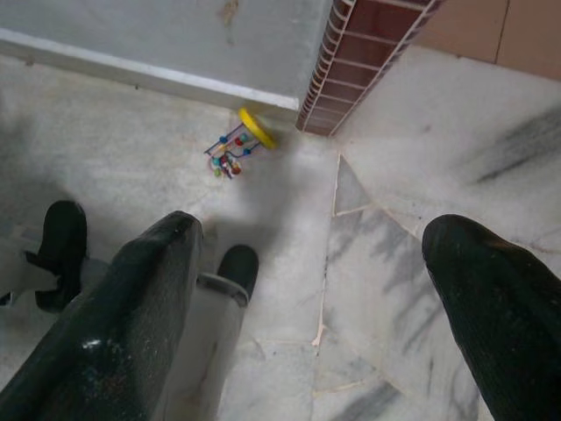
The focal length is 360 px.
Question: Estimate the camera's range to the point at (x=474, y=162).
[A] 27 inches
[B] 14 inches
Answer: A

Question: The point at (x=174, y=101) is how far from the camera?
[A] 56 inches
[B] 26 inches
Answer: B

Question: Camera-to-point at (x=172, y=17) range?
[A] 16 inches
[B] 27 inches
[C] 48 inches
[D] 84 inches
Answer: A

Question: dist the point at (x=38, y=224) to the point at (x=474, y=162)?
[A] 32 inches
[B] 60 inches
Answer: A

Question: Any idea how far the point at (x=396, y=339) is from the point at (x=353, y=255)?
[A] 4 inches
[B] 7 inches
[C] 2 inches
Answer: B

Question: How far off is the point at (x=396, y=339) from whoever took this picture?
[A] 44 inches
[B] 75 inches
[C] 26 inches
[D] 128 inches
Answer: C

